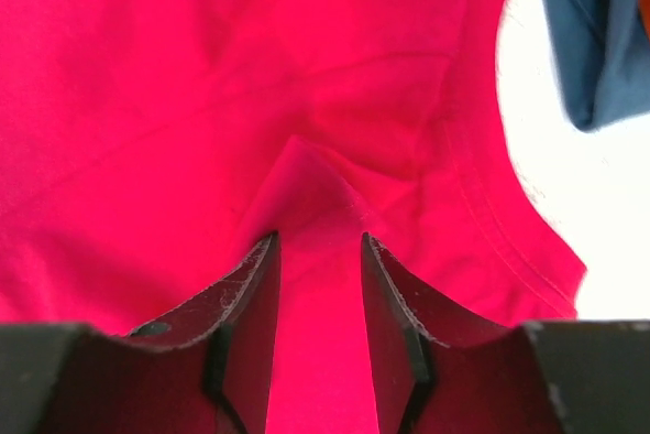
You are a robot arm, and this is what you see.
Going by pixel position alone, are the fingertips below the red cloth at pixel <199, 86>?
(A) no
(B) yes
B
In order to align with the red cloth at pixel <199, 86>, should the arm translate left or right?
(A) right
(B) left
B
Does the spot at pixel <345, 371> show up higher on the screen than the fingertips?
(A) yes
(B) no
B
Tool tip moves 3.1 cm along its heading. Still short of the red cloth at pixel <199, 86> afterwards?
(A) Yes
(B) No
A
